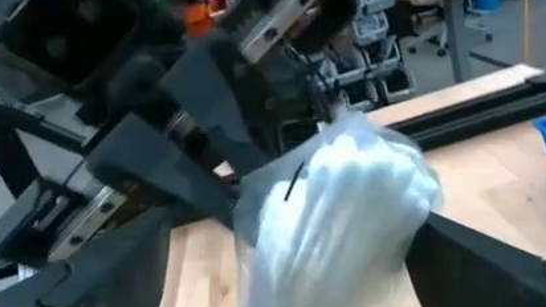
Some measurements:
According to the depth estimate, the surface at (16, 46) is 13.2 cm from the camera.
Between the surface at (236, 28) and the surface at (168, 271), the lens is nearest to the surface at (236, 28).
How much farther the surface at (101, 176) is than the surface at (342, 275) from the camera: 5.3 cm.
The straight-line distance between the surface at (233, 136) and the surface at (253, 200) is 2.6 cm.
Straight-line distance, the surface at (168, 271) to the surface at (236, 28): 36.9 cm.
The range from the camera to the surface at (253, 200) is 12.4 cm.
